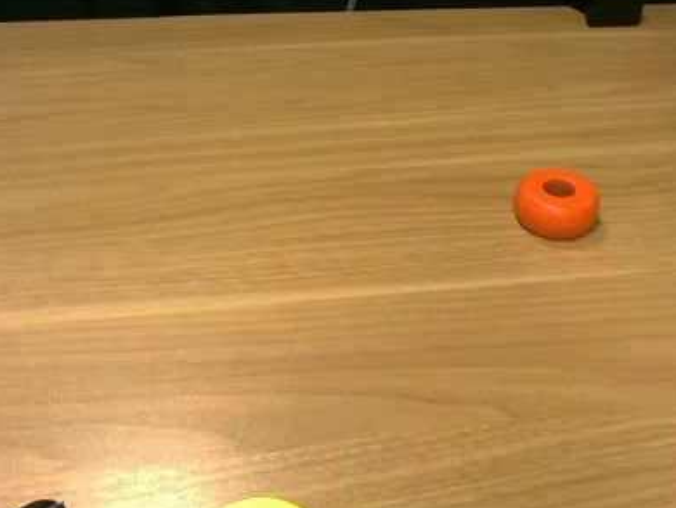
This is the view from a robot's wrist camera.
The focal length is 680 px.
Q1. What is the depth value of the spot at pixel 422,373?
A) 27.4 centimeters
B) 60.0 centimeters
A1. A

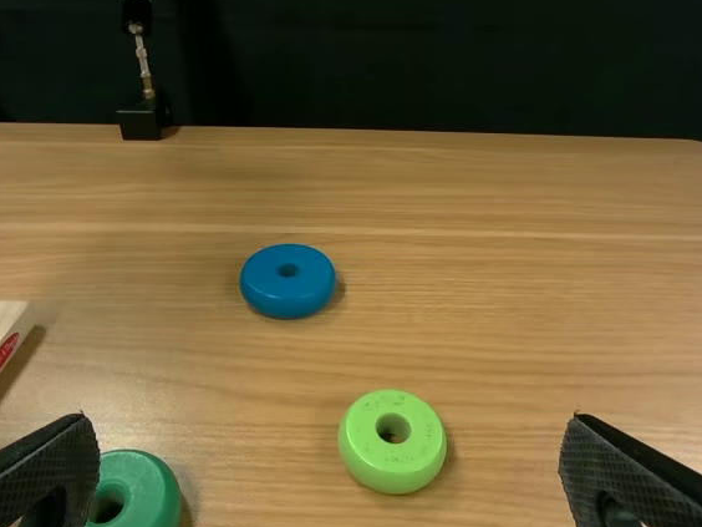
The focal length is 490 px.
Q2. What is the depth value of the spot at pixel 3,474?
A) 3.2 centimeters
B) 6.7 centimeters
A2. B

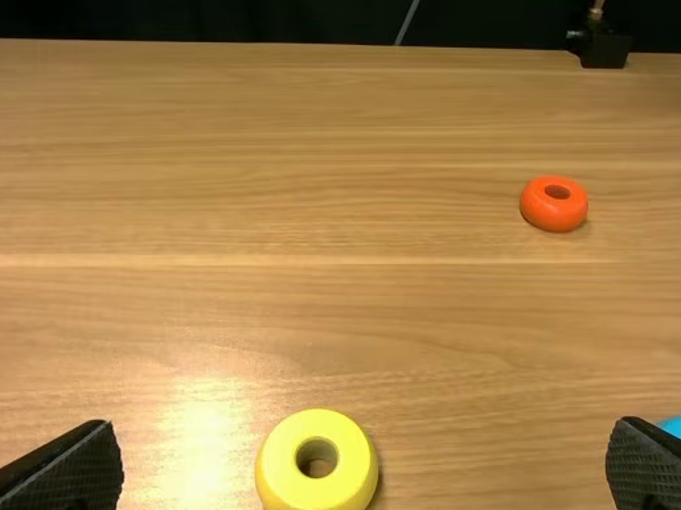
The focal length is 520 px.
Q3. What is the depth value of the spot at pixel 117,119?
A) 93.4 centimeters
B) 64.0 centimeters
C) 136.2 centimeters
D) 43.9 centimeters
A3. D

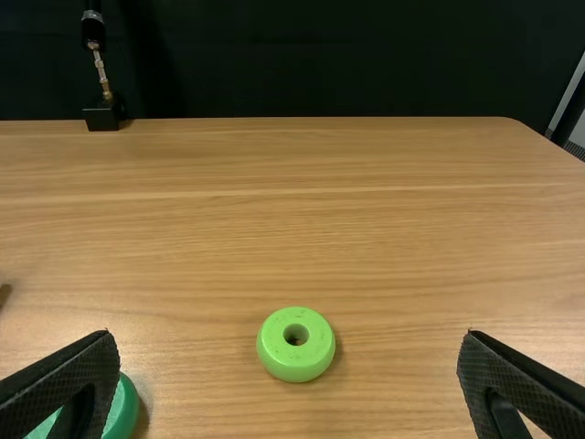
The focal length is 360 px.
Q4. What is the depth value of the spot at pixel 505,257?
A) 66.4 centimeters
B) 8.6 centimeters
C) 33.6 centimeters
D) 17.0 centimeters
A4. C

